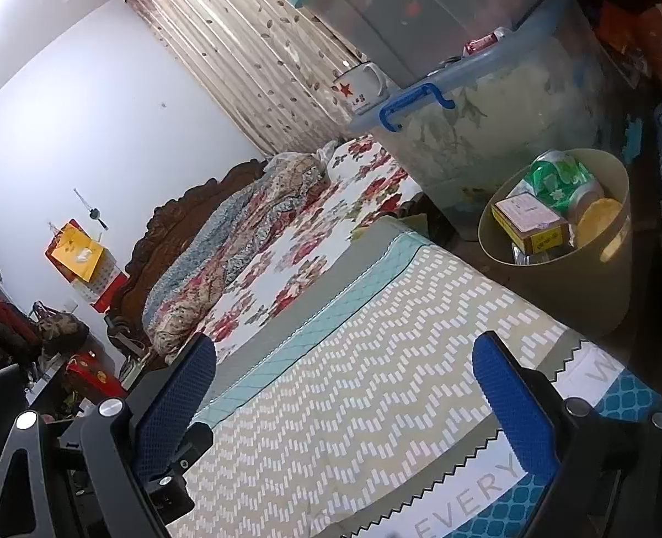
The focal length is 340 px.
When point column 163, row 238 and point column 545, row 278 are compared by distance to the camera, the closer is point column 545, row 278.
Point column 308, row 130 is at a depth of 1.9 metres.
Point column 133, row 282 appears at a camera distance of 2.2 metres.
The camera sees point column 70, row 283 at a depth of 2.0 metres.
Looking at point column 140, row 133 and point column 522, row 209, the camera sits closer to point column 522, row 209.
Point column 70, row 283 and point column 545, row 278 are 2.8 metres apart.
